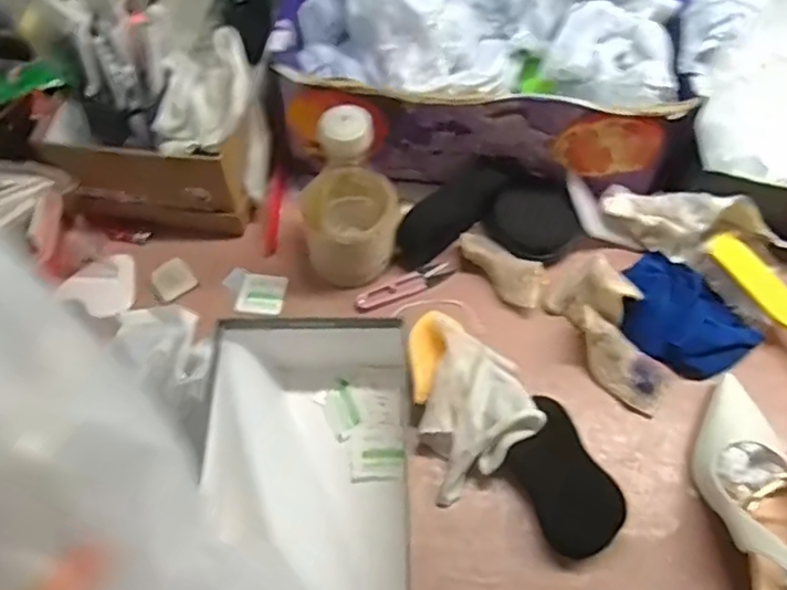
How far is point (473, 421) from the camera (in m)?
0.554
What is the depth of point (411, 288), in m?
0.664
